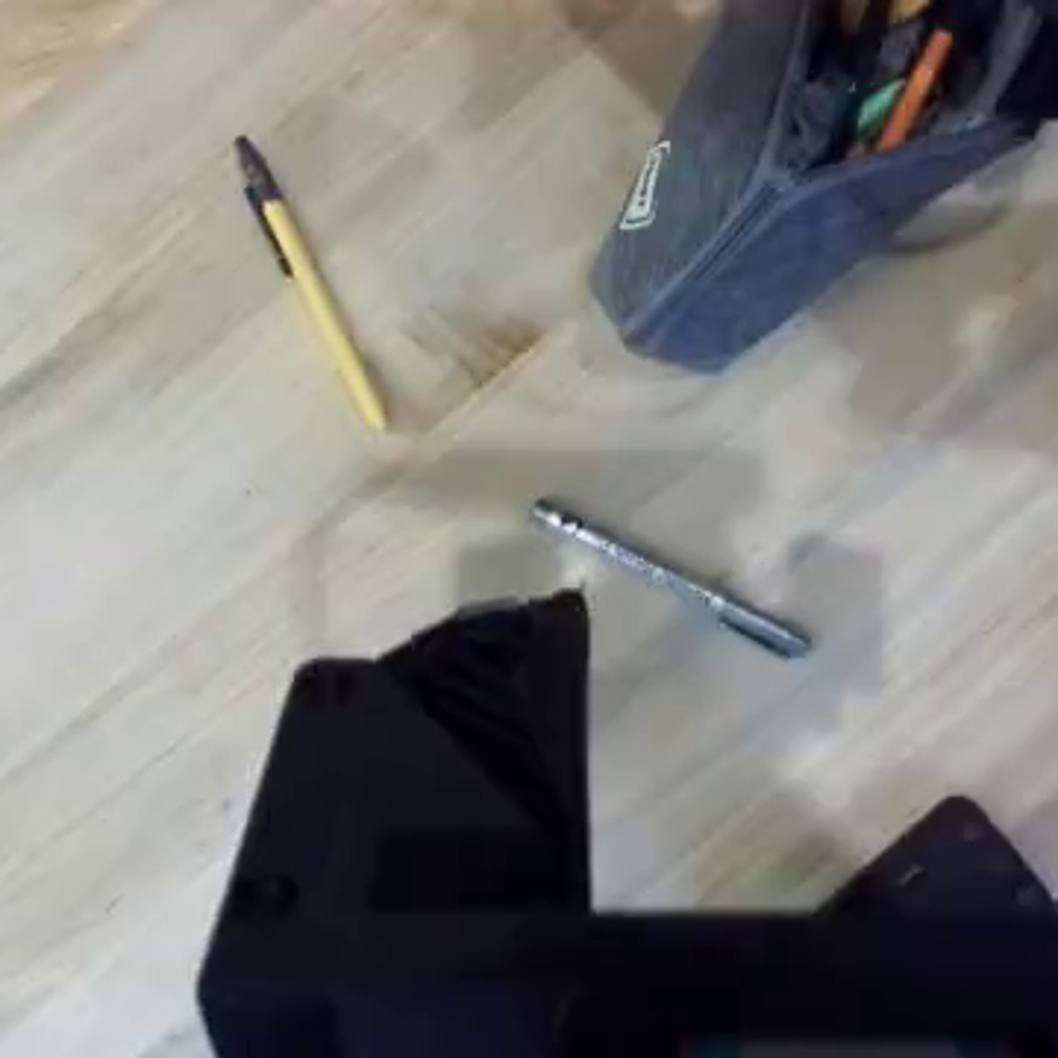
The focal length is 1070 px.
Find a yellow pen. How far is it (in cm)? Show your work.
Pixel: (310, 286)
Endpoints: (235, 138), (381, 430)
Apparent span = sqrt((381 - 235)^2 + (430 - 138)^2) = 326 px
True span ≈ 14.7 cm
Depth = focal length * true span / apparent span = 1070 * 14.7 / 326 = 48.2 cm
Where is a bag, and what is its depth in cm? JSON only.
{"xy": [762, 218], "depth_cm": 40.6}
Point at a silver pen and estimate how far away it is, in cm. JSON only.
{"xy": [668, 577], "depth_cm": 49.3}
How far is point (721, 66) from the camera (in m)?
0.44
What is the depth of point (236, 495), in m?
0.49
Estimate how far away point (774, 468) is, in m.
0.50
